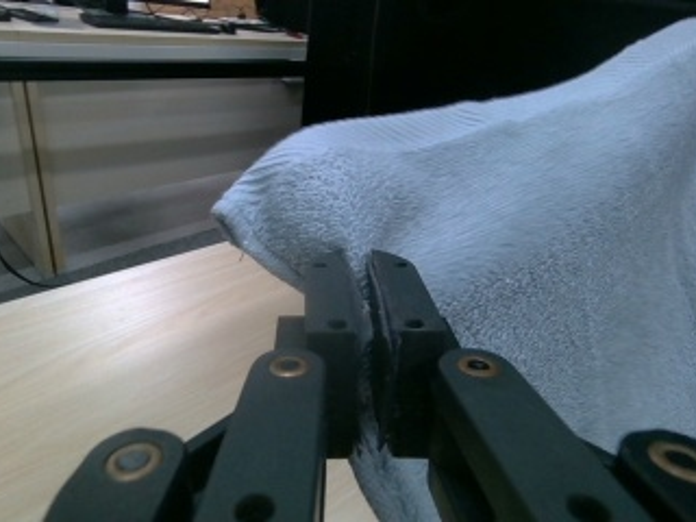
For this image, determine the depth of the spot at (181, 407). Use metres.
0.360 metres
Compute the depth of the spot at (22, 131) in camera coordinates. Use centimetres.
122.0 centimetres
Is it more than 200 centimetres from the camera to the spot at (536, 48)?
No
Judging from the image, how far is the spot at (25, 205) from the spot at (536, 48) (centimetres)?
145.4 centimetres
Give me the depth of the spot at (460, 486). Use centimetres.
6.7 centimetres
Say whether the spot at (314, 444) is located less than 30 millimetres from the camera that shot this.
No
